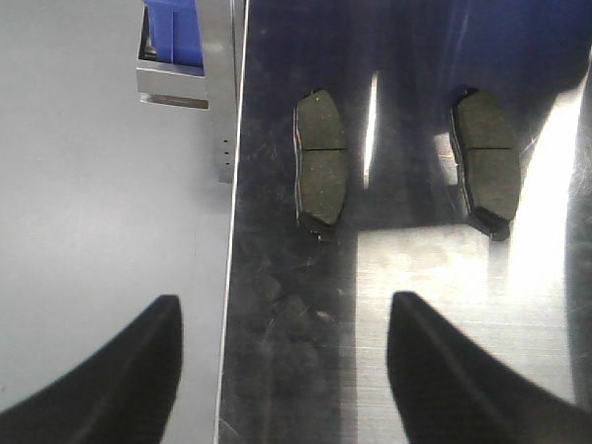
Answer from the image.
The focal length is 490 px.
Hey, which is nearer the camera, the spot at pixel column 383, row 92 or the spot at pixel column 274, row 417?
Answer:
the spot at pixel column 274, row 417
Range to the spot at pixel column 447, row 372 in m?
Answer:
0.085 meters
Checking: how far is the spot at pixel column 408, row 309 from my camera right now in m?
Answer:
0.106 meters
